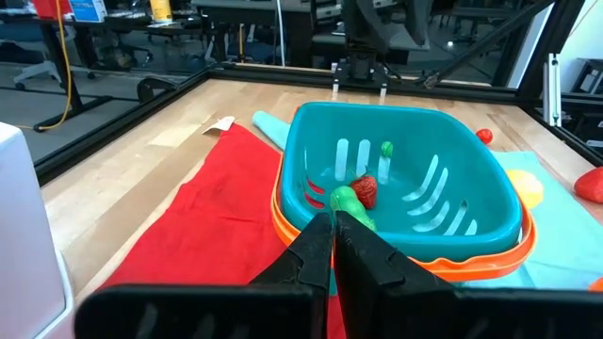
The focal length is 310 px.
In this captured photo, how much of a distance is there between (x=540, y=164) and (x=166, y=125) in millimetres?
569

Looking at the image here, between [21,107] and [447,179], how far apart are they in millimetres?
3405

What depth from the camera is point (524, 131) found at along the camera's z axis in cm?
54.6

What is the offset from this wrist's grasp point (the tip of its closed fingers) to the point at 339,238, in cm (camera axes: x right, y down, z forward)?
(0.0, -0.1, -2.5)

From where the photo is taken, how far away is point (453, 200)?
0.920ft

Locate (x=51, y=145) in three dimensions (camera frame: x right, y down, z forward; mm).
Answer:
(-1694, -184, 2020)

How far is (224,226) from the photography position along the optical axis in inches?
11.60

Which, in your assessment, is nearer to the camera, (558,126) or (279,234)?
(279,234)

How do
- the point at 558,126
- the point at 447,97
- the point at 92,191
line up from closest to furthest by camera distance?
1. the point at 92,191
2. the point at 558,126
3. the point at 447,97

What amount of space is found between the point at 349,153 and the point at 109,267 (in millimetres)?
270

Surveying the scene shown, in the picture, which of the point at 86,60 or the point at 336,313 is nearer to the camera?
the point at 336,313

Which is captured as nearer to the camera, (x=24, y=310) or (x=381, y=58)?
(x=24, y=310)

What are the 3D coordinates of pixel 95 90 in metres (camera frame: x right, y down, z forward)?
(-2.056, -0.809, 2.975)

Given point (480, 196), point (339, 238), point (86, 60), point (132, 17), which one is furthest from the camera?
point (86, 60)

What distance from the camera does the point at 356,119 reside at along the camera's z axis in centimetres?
35.2

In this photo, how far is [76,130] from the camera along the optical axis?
223.0 centimetres

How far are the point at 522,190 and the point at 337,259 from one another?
0.318m

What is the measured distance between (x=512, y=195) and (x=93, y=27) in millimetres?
2329

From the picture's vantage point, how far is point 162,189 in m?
0.341

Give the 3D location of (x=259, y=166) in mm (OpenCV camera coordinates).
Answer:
(-57, -9, 388)

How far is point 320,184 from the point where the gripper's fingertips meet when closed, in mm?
250

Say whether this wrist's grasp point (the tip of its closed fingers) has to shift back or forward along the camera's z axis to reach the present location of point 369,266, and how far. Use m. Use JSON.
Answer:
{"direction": "back", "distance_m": 0.045}

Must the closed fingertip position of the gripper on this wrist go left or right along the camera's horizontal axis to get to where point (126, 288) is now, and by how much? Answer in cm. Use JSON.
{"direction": "left", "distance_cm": 3.0}

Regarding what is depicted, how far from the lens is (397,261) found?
68 mm

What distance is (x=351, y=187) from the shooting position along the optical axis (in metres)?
0.332

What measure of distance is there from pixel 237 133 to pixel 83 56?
4.033 meters

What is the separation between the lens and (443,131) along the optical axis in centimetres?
30.9
